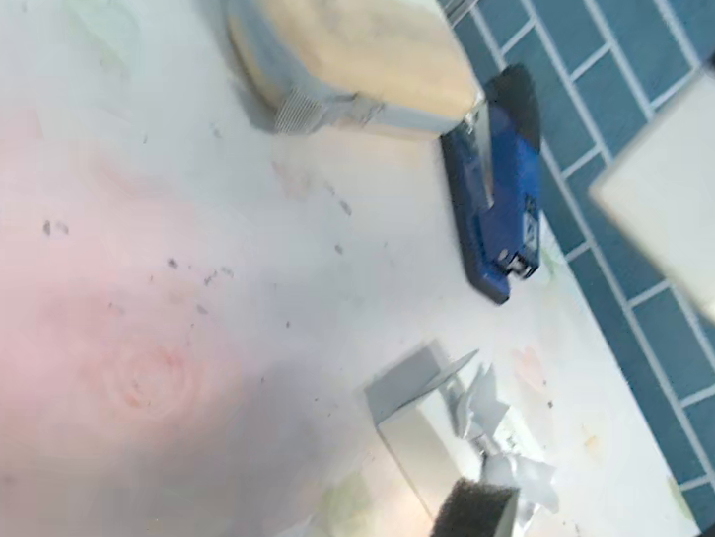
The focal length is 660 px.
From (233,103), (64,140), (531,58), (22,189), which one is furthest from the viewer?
(531,58)

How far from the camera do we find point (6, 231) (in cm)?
20.6

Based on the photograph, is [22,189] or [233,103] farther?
[233,103]

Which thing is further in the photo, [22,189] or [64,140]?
[64,140]

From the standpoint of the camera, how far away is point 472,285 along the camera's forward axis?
42.7 cm

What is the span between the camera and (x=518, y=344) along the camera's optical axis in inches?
17.20

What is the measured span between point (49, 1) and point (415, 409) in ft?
0.688

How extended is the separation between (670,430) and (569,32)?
33.4 centimetres

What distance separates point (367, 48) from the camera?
358mm

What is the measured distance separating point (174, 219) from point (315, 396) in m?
0.086

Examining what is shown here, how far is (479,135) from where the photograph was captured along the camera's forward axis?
474 mm

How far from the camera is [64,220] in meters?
0.224

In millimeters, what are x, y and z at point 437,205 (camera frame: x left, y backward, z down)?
(-48, -446, -31)

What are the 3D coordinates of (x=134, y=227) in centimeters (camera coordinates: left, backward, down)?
(8.3, -24.5, -1.2)

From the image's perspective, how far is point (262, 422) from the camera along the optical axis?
24.0 cm

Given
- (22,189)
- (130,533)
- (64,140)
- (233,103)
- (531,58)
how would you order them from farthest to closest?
(531,58) > (233,103) > (64,140) > (22,189) > (130,533)

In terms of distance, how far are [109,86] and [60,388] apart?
13.1 centimetres

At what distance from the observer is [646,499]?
18.63 inches

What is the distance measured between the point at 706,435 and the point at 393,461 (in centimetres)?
39.9

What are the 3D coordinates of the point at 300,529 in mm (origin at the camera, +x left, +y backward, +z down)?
(19, -210, 82)

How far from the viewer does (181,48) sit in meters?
0.325

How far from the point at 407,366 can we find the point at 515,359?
0.386 ft
